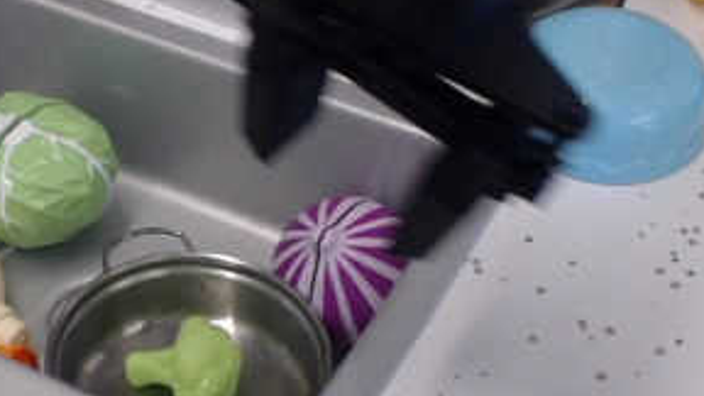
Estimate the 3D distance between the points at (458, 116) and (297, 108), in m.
0.06
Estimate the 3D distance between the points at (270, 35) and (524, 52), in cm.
6.5
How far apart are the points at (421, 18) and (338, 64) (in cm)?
4.0
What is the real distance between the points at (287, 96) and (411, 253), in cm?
5.4
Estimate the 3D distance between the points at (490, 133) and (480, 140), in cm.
0.4
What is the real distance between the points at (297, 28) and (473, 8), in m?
0.06
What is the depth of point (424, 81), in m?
0.38
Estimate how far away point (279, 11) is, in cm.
38.1
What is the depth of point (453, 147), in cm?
37.3
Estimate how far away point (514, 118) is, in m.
0.37
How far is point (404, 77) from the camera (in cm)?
38.0
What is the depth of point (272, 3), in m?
0.38
